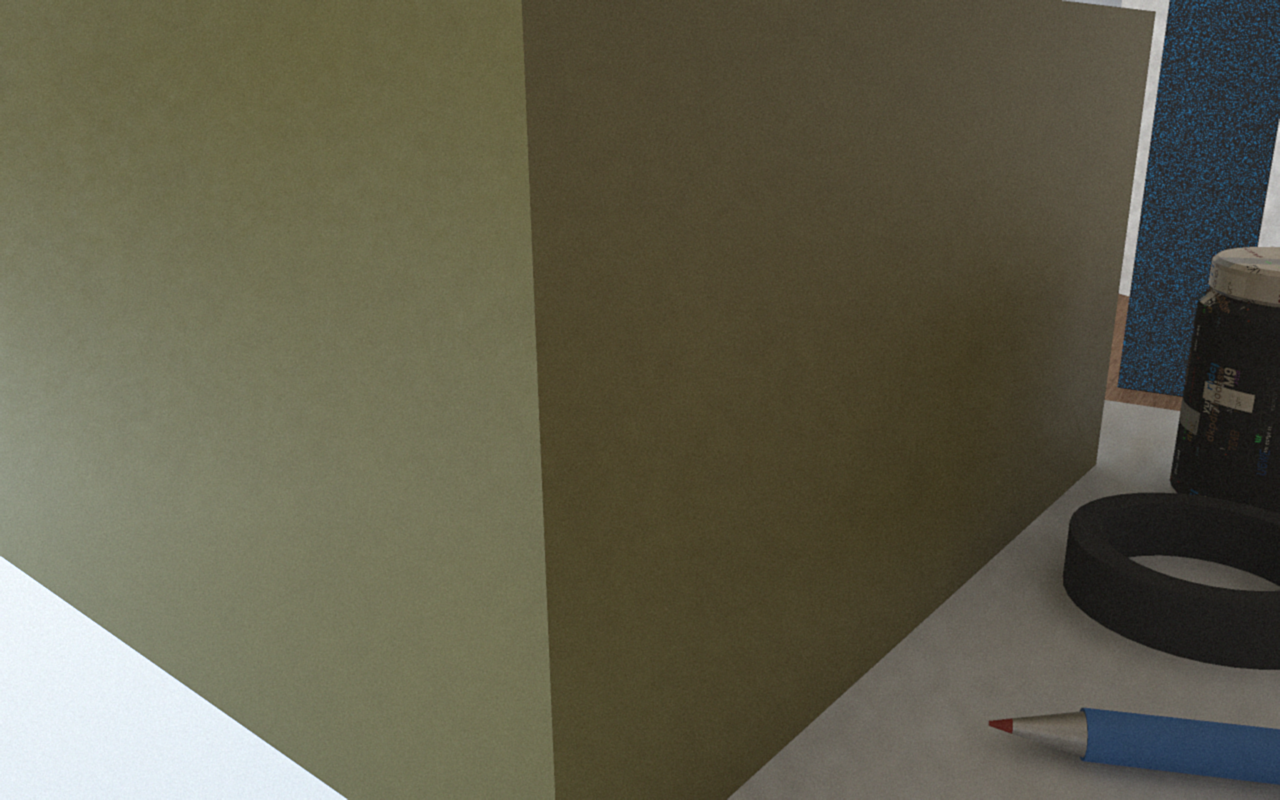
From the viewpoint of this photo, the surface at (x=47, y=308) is 13.8 in away.
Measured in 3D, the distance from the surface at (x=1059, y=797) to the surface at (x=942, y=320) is 5.9 in.
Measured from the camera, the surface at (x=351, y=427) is 9.8 in away.
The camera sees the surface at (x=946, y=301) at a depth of 13.8 in.
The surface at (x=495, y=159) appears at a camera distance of 7.7 in.
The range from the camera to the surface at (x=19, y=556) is 17.0 in.
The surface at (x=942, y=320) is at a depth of 13.8 in.
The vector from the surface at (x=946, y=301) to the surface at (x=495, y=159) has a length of 8.0 in.
